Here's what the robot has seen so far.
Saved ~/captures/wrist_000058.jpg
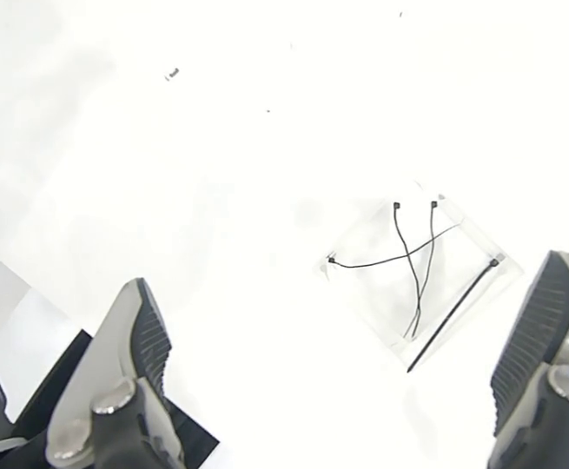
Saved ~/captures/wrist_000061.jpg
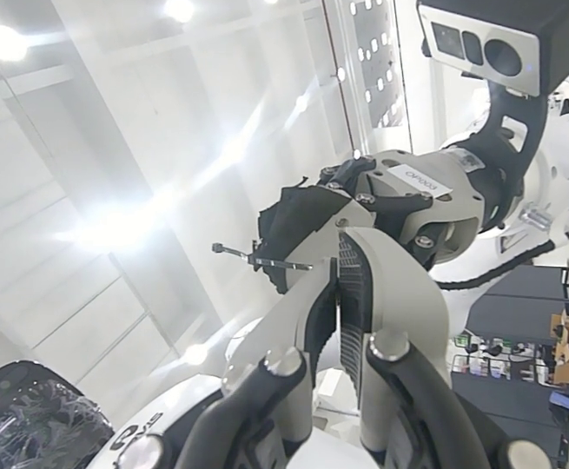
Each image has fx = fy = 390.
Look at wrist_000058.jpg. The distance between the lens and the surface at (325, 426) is 11.4 inches.
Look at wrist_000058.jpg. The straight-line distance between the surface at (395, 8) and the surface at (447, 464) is 12.9 inches.
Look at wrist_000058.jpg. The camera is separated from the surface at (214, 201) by 12.0 inches.
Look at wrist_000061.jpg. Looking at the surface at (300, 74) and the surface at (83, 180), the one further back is the surface at (300, 74).
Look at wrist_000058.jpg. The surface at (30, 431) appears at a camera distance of 28.9 inches.
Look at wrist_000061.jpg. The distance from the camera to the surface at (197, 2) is 211.2 inches.
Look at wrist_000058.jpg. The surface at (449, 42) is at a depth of 9.8 inches.
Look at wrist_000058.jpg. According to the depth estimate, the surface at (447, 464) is 10.4 inches from the camera.
